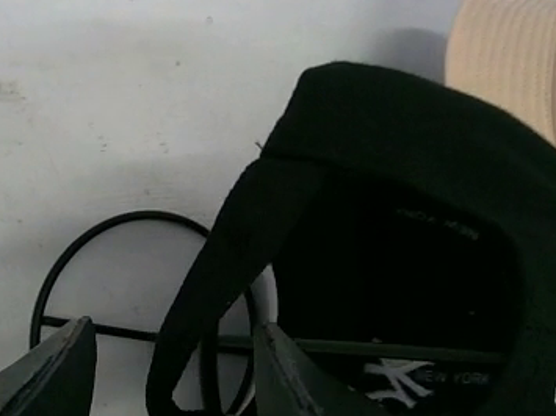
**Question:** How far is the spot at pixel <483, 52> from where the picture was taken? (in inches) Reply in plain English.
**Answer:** In camera coordinates, the spot at pixel <483, 52> has a depth of 15.4 in.

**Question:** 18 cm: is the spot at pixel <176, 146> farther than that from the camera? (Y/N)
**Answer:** Y

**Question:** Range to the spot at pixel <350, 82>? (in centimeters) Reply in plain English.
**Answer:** Relative to the camera, the spot at pixel <350, 82> sits at a depth of 16.8 cm.

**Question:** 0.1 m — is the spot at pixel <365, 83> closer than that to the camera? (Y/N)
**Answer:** N

